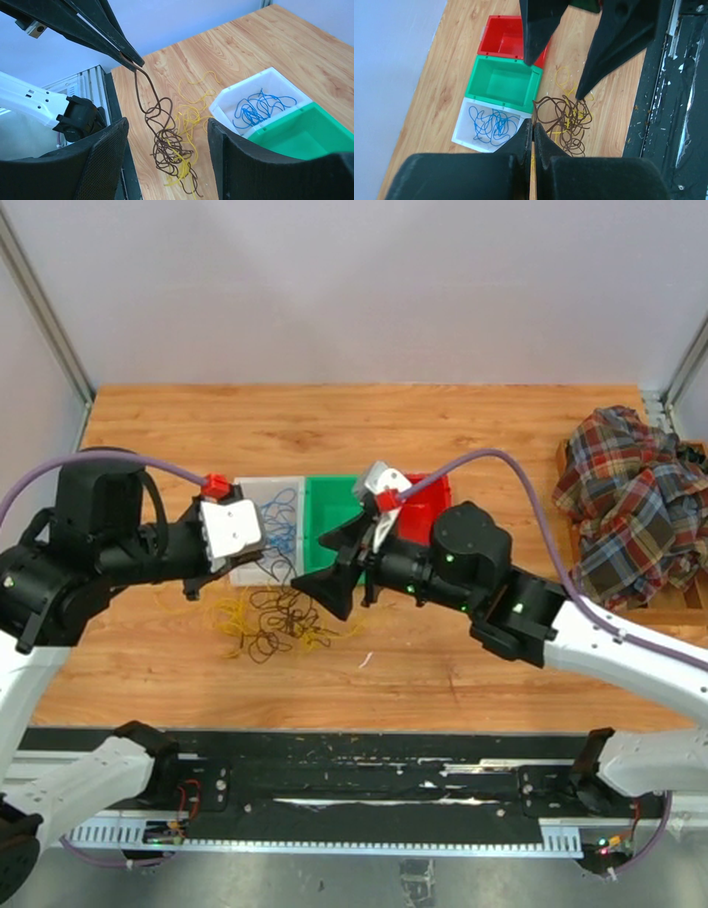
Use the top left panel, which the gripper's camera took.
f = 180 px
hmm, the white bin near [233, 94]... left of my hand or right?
For the white bin near [233, 94], it's right.

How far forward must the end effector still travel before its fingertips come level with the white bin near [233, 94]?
21.0 centimeters or so.

